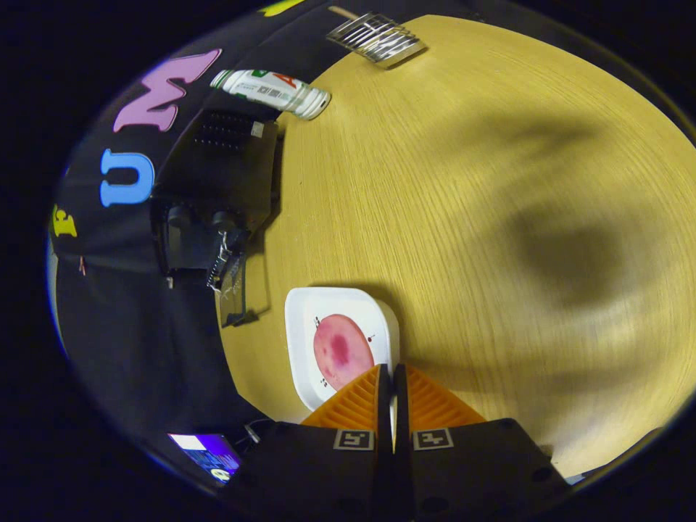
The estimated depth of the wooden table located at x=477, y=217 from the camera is 4.6 inches.
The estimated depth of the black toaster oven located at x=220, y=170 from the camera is 10.8 inches.
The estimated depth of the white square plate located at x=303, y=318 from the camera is 9.6 inches.
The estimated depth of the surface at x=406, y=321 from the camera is 6.2 inches.
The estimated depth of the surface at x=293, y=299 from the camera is 9.4 inches.
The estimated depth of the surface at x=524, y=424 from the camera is 3.0 inches.
